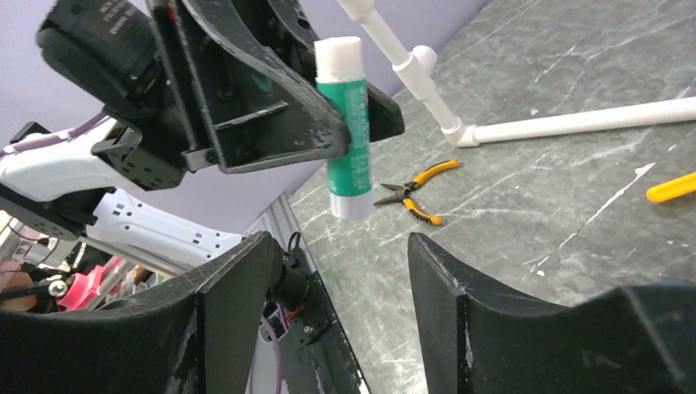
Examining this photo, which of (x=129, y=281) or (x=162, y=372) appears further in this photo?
(x=129, y=281)

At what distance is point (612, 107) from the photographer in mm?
464

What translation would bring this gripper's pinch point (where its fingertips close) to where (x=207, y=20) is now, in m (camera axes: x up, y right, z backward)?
(0.094, -0.058, -0.003)

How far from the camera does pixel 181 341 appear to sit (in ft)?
0.232

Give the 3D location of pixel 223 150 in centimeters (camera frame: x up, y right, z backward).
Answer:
(2.2, -6.4, -17.5)

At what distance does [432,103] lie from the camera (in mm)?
521

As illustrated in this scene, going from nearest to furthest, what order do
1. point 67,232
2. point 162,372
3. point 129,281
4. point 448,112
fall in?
point 162,372 → point 67,232 → point 448,112 → point 129,281

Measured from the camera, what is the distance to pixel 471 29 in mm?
759

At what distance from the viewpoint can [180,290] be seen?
0.088 m

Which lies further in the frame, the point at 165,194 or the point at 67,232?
the point at 165,194

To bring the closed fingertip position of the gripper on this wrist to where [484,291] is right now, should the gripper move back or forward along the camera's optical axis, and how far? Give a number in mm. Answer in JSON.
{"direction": "back", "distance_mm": 68}

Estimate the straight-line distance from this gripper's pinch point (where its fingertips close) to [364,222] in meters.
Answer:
0.487

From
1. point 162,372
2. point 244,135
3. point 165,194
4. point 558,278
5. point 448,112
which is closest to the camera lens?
point 162,372

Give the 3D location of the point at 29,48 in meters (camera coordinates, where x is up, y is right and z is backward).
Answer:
(0.241, -0.535, -0.581)

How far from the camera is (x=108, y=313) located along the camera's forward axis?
0.209 ft

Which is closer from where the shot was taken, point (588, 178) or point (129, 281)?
point (588, 178)

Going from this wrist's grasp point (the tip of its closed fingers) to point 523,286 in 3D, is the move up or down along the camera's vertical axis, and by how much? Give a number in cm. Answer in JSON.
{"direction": "down", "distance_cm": 8.8}

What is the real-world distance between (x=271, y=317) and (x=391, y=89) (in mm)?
543

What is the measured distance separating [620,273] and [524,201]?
13.9 cm

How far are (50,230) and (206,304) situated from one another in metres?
0.487

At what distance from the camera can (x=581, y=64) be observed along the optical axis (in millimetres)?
533

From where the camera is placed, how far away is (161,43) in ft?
0.568

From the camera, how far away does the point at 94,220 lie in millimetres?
442

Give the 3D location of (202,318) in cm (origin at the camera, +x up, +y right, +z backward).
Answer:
(-2.8, -3.5, -8.1)

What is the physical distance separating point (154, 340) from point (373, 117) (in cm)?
11.1

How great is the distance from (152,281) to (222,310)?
1.085m

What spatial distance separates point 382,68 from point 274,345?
1.946 ft
